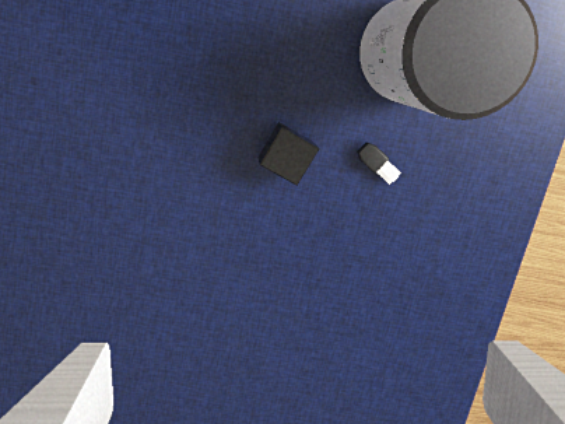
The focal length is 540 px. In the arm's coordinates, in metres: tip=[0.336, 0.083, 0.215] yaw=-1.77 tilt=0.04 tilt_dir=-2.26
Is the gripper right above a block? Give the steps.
Block: at (287, 154)
Where the gripper would land: (254, 149)
Offset right in the image ≈ 0.022 m
Offset up in the image ≈ 0.001 m
Image right, in the arm's axes = (cos(yaw), sin(yaw)) = (cos(-1.77), sin(-1.77)) = (-0.198, -0.980)
Image up, in the arm's axes = (-sin(yaw), cos(yaw)) = (0.980, -0.198)
Move = offset right * image right + offset up * image up = 0.022 * (-0.198, -0.980) + 0.001 * (0.980, -0.198) = (-0.003, -0.022) m
Target = tip + move = (0.336, 0.083) + (-0.003, -0.022) = (0.333, 0.061) m
Distance to move = sqrt((-0.003)^2 + (-0.022)^2) = 0.022 m
Lined up (within 0.02 m)? 0.022 >= 0.02, so no
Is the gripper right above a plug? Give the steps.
Plug: at (378, 163)
Where the gripper would land: (254, 149)
Offset right in the image ≈ 0.092 m
Offset up in the image ≈ -0.009 m
Image right, in the arm's axes = (cos(yaw), sin(yaw)) = (cos(-1.77), sin(-1.77)) = (-0.198, -0.980)
Image up, in the arm's axes = (-sin(yaw), cos(yaw)) = (0.980, -0.198)
Move = offset right * image right + offset up * image up = 0.092 * (-0.198, -0.980) + (-0.009) * (0.980, -0.198) = (-0.027, -0.088) m
Target = tip + move = (0.336, 0.083) + (-0.027, -0.088) = (0.309, -0.005) m
Distance to move = sqrt((-0.027)^2 + (-0.088)^2) = 0.092 m
Lined up (within 0.02 m)? 0.092 >= 0.02, so no
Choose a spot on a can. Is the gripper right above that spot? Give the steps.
Can: at (452, 48)
Where the gripper would land: (254, 149)
Offset right in the image ≈ 0.102 m
Offset up in the image ≈ 0.073 m
Image right, in the arm's axes = (cos(yaw), sin(yaw)) = (cos(-1.77), sin(-1.77)) = (-0.198, -0.980)
Image up, in the arm's axes = (-sin(yaw), cos(yaw)) = (0.980, -0.198)
Move = offset right * image right + offset up * image up = 0.102 * (-0.198, -0.980) + 0.073 * (0.980, -0.198) = (0.051, -0.114) m
Target = tip + move = (0.336, 0.083) + (0.051, -0.114) = (0.387, -0.031) m
Distance to move = sqrt(0.051^2 + (-0.114)^2) = 0.125 m
Lined up (within 0.02 m)? 0.125 >= 0.02, so no
